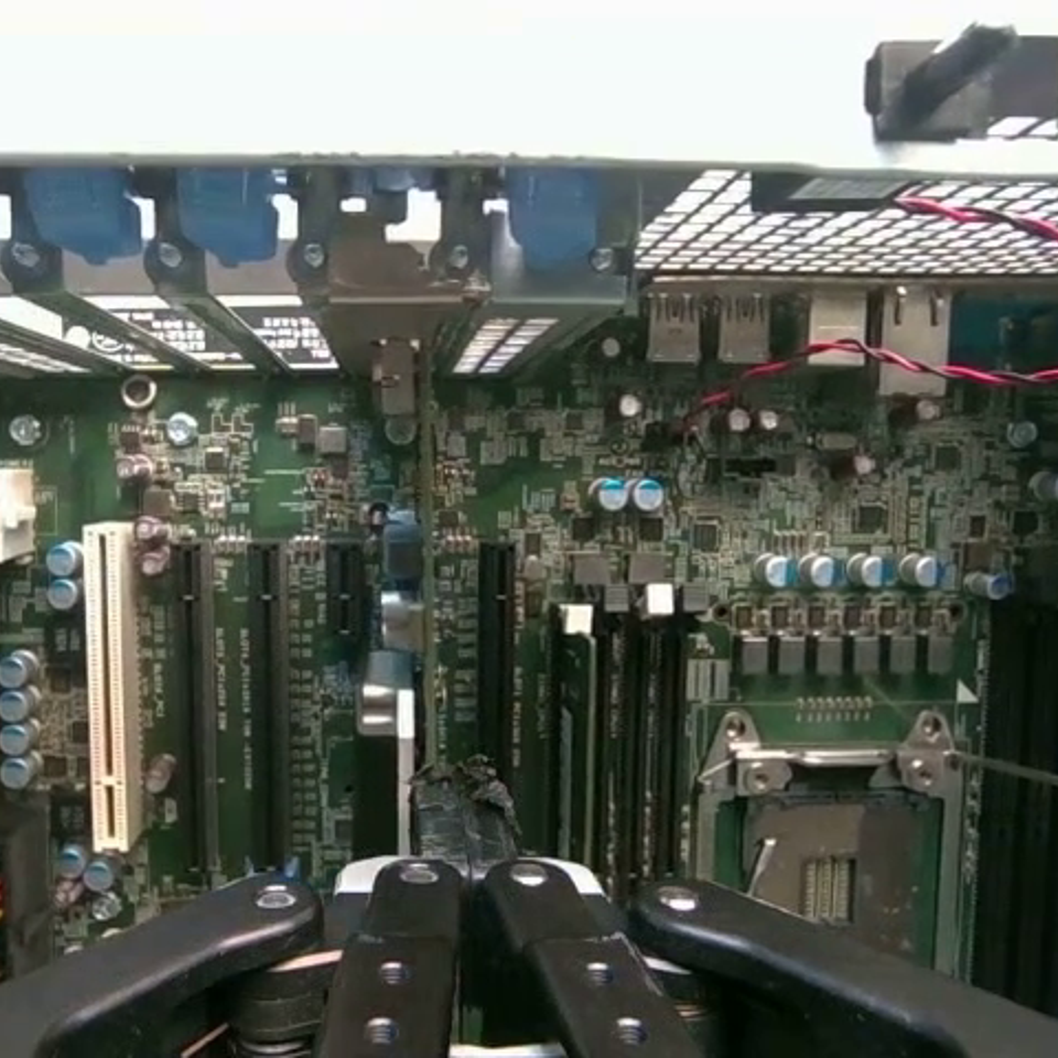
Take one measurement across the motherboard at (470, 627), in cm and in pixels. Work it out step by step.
Actual span: about 27.3 cm
Edges: (1, 615), (988, 642)
Span in pixels = sqrt((988 - 1)^2 + (642 - 615)^2) = 987 px
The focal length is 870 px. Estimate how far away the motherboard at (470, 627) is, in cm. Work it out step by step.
Distance from the camera = focal length * actual span / span in pixels = 870 * 27.3 / 987 = 24.1 cm
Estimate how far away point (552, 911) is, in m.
0.102
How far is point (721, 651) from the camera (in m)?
0.239
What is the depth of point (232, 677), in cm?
23.7
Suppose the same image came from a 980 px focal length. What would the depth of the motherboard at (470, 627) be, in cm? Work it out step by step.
Distance from the camera = focal length * actual span / span in pixels = 980 * 27.3 / 987 = 27.1 cm
